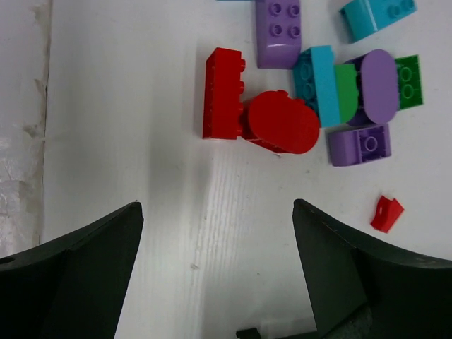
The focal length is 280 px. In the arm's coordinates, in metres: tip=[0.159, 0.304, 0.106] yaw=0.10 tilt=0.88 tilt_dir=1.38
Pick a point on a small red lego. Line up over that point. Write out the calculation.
Small red lego: at (280, 123)
Where the gripper would land: (188, 190)
Error right in the picture: about 0.064 m
Error up in the picture: about 0.052 m
Picture right, in the arm's axes = (cos(yaw), sin(yaw)) = (cos(0.10), sin(0.10)) = (0.995, 0.100)
Picture up, in the arm's axes = (-sin(yaw), cos(yaw)) = (-0.100, 0.995)
Move = error right * picture right + error up * picture up = 0.064 * (0.995, 0.100) + 0.052 * (-0.100, 0.995) = (0.058, 0.058) m
Target = tip + move = (0.159, 0.304) + (0.058, 0.058) = (0.217, 0.362) m
Length of the move = sqrt(0.058^2 + 0.058^2) = 0.082 m
Lined up to begin with (within 0.02 m)? 0.082 >= 0.02, so no
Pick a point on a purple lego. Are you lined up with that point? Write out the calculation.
Purple lego: at (278, 21)
Where the gripper would land: (188, 190)
Error right in the picture: about 0.068 m
Error up in the picture: about 0.133 m
Picture right, in the arm's axes = (cos(yaw), sin(yaw)) = (cos(0.10), sin(0.10)) = (0.995, 0.100)
Picture up, in the arm's axes = (-sin(yaw), cos(yaw)) = (-0.100, 0.995)
Move = error right * picture right + error up * picture up = 0.068 * (0.995, 0.100) + 0.133 * (-0.100, 0.995) = (0.054, 0.139) m
Target = tip + move = (0.159, 0.304) + (0.054, 0.139) = (0.213, 0.443) m
Length of the move = sqrt(0.054^2 + 0.139^2) = 0.149 m
Lined up (within 0.02 m)? 0.149 >= 0.02, so no
